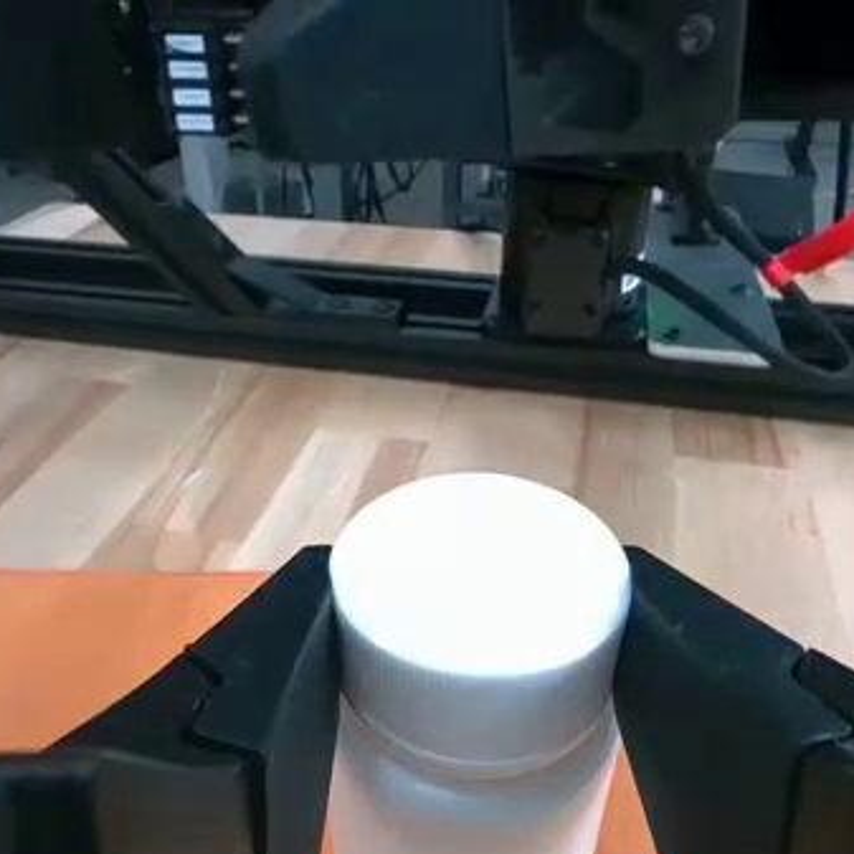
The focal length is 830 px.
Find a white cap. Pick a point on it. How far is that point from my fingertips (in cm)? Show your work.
Where the fingertips would meet: at (488, 592), depth ≈ 10.9 cm
White cap: at (480, 566), depth ≈ 9.9 cm
Forward = object depth - fingertip depth = 9.9 - 10.9 = -1.0 cm
Right of the fingertips ≈ -0.2 cm
Down from the fingertips ≈ -0.5 cm
Straight-line distance = sqrt(forward^2 + right^2 + down^2) = sqrt((-1.0)^2 + (-0.2)^2 + (-0.5)^2) = 1.1 cm
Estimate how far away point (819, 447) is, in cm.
29.9
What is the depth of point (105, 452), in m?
0.301
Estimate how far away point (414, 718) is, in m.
0.092
